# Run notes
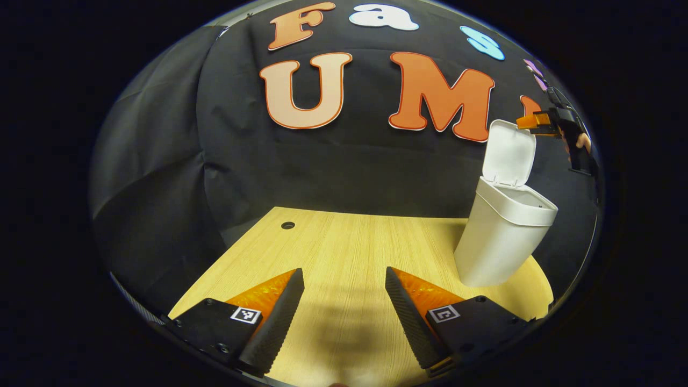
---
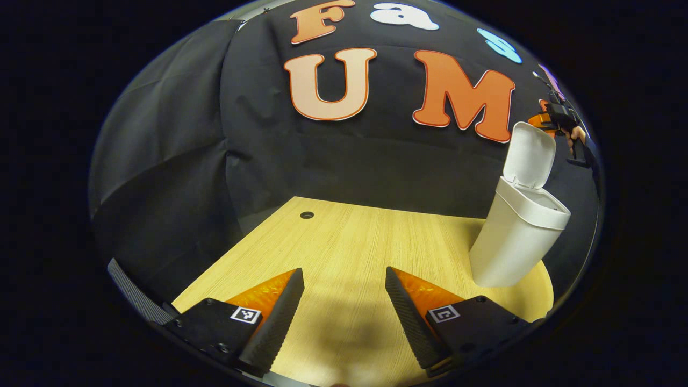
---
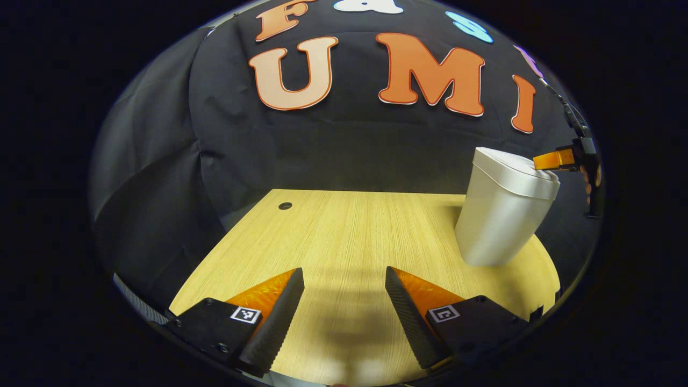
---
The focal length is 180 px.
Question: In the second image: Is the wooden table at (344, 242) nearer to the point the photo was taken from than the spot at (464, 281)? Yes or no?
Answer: No

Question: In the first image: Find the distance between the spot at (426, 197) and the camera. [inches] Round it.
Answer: The spot at (426, 197) sits about 22in away.

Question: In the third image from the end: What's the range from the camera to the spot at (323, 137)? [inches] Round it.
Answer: The camera is 19in from the spot at (323, 137).

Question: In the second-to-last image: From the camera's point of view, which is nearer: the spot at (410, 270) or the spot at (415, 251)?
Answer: Going with the spot at (410, 270).

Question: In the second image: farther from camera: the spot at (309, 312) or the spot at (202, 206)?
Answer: The spot at (202, 206), by depth.

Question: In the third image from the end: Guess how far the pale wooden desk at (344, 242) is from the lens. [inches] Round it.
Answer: About 20in from the camera.

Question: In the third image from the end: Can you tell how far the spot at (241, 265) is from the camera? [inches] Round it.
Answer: 15in, roughly.

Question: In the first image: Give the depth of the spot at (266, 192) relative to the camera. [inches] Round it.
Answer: Depth: 24in.

